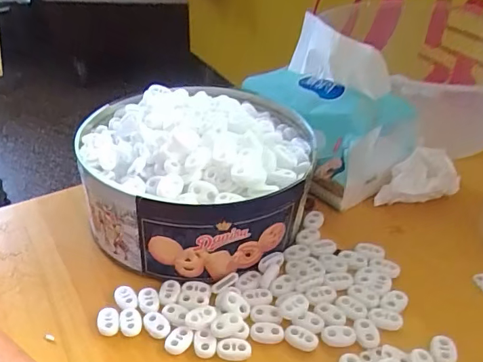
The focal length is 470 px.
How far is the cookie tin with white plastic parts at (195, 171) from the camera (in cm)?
39.3
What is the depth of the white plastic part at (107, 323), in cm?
33.0
